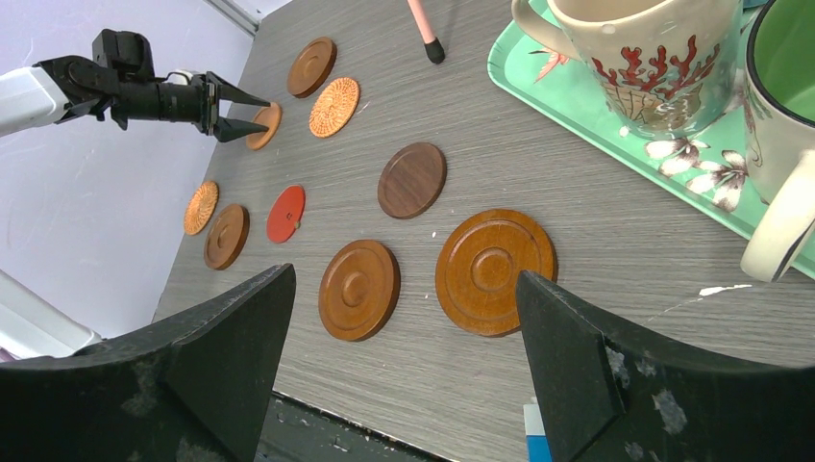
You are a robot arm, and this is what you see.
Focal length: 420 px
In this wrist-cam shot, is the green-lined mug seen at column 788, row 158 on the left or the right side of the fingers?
right
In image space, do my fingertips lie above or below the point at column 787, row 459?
above
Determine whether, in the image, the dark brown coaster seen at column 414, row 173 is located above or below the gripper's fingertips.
above
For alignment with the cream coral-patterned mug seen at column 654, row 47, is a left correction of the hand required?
no
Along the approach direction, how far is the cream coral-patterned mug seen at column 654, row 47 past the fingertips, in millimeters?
130 millimeters
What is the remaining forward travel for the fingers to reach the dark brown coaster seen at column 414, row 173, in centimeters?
25.3 centimeters
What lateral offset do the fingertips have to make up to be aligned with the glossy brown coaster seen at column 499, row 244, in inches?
3.1 inches to the right
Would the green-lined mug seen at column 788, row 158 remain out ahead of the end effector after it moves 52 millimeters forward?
yes
